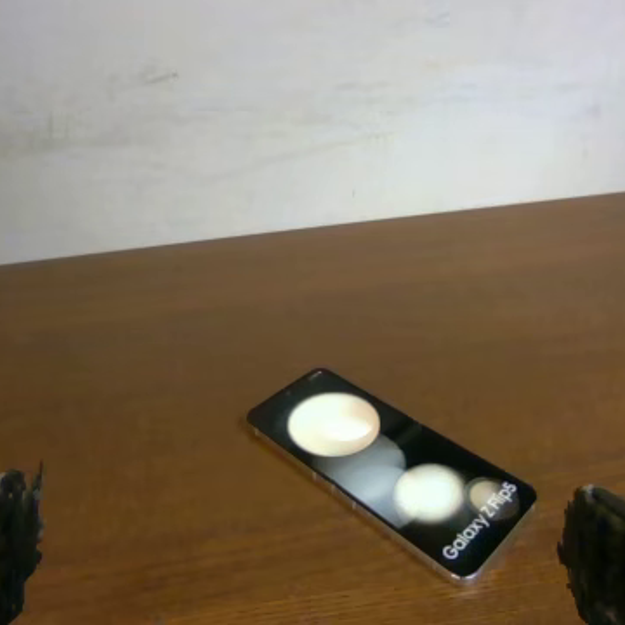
gripper advance to level with the phone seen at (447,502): 15.0 cm
hand lateral shift for the phone: Right by 7.1 cm
